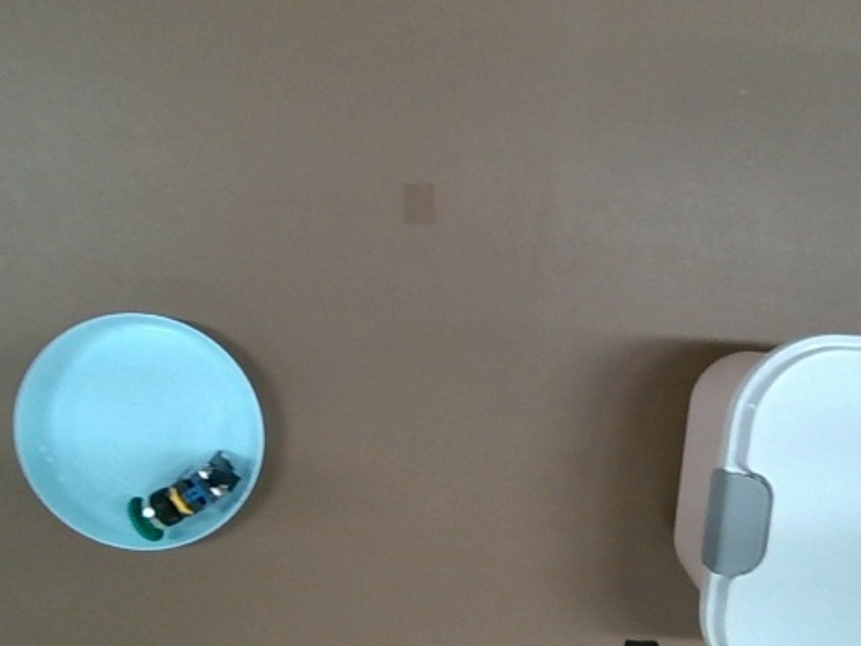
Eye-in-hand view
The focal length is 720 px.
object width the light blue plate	18.6 cm
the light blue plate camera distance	54.9 cm
